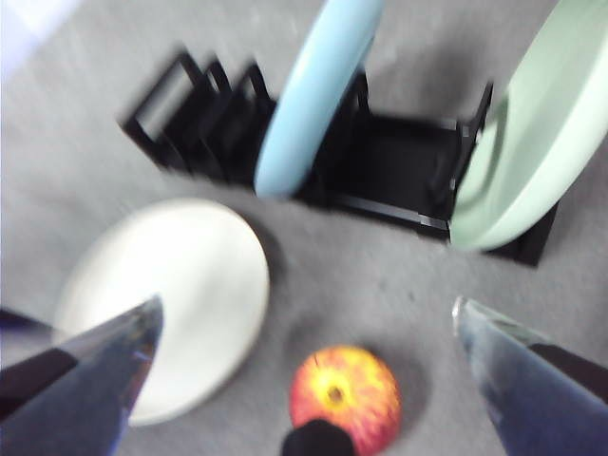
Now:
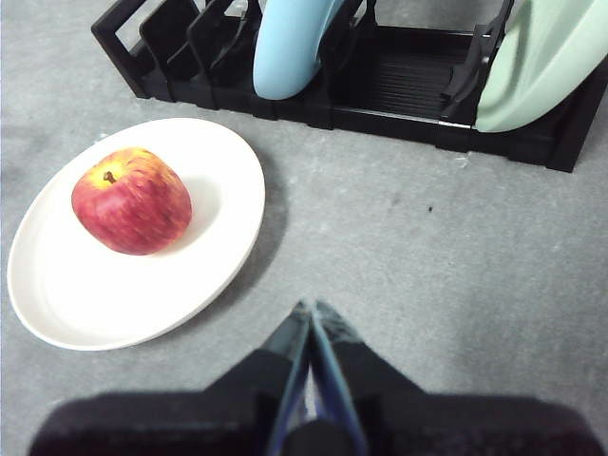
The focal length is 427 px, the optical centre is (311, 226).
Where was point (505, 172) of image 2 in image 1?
[479, 265]
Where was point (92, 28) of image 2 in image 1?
[117, 119]
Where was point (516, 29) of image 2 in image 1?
[494, 124]
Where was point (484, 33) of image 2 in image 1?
[464, 130]
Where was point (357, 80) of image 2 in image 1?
[352, 164]
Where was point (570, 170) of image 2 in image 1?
[535, 267]
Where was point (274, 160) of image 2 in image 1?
[277, 239]
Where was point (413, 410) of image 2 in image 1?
on the gripper
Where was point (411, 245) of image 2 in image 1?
[393, 332]
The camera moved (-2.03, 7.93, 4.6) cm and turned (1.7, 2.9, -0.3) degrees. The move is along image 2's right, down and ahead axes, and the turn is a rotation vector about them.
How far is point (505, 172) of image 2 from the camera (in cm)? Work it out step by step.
In image 1: (479, 265)
Lens distortion: small
With the camera's turn undone = (479, 265) rotated by (-1.7, -2.9, 0.3) degrees = (455, 278)
Parallax in y = 278 - 172 = 106 px
Pixels from centre = 278 - 226 = 52 px
Depth = (focal length * move down - pixels from centre * move ahead) / parallax = (427 * 7.93 - 52 * 4.6) / 106 = (3386.11 - 239.2) / 106 = 3146.91 / 106 = 29.7 cm
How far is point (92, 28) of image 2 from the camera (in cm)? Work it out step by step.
In image 1: (117, 119)
Lens distortion: small
With the camera's turn undone = (117, 119) rotated by (-1.7, -2.9, 0.3) degrees = (92, 129)
Parallax in y = 129 - 28 = 101 px
Pixels from centre = 129 - 226 = -97 px
Depth = (focal length * move down - pixels from centre * move ahead) / parallax = (427 * 7.93 - (-97) * 4.6) / 101 = (3386.11 - (-446.2)) / 101 = 3832.31 / 101 = 37.9 cm
